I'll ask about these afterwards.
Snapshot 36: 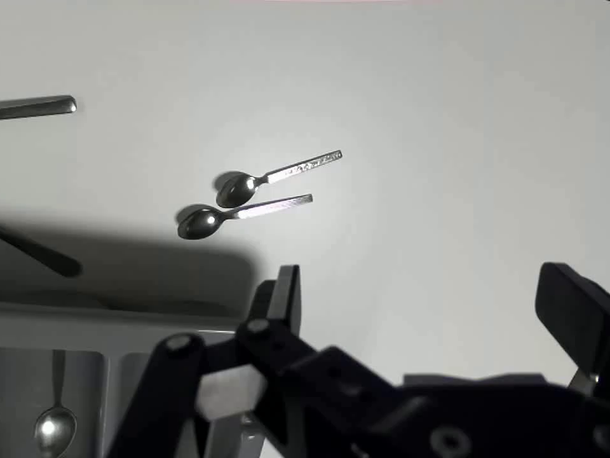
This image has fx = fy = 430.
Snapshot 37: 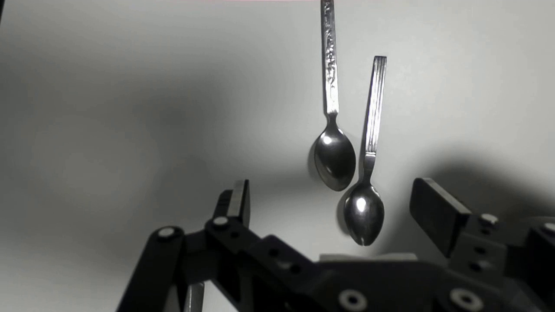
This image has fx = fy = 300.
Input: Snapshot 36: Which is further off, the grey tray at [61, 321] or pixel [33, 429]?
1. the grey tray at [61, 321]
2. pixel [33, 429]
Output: 2.
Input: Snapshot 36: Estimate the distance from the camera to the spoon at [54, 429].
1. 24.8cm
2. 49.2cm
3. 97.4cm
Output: 2.
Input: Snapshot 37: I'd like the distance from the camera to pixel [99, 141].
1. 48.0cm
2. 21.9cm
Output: 2.
